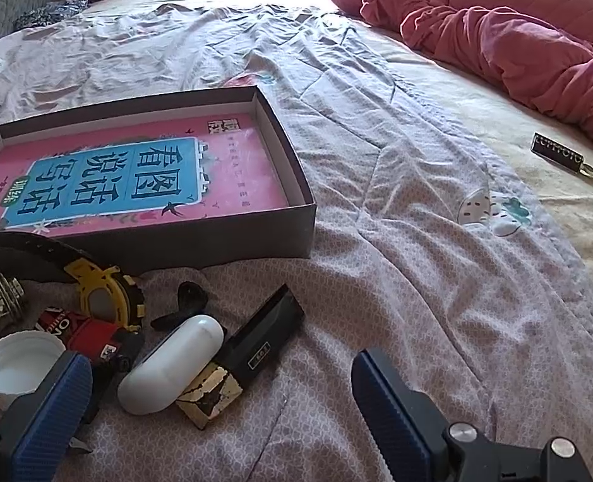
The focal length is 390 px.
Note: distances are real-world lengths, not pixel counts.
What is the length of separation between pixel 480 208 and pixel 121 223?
0.950 ft

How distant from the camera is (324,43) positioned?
0.673 meters

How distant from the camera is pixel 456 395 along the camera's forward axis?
0.604 ft

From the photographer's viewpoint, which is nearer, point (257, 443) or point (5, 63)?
point (257, 443)

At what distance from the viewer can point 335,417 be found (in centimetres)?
16.8

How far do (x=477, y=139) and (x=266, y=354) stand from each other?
377 mm

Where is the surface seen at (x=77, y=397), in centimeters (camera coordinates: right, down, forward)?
(-5.9, 4.4, 8.9)

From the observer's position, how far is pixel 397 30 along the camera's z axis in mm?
849

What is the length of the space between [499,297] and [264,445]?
0.176m

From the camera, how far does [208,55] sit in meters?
0.584

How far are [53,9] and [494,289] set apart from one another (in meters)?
1.670

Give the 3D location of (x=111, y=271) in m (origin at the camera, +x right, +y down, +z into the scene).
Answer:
(-0.099, 0.017, 0.191)

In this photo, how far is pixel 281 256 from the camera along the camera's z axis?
241mm

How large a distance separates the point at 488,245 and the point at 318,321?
151 millimetres

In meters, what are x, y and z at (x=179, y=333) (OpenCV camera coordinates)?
(-0.054, 0.044, 0.173)

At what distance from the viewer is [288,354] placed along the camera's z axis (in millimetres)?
195

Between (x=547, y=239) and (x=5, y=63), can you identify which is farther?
(x=5, y=63)

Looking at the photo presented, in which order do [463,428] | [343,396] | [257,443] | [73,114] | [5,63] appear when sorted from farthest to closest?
[5,63]
[73,114]
[343,396]
[257,443]
[463,428]

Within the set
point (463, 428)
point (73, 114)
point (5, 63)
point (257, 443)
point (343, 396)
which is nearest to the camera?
point (463, 428)

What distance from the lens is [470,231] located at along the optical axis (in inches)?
10.71

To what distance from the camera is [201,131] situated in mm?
368

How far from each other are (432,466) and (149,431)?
0.135 m

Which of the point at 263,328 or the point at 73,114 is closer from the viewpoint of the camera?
the point at 263,328
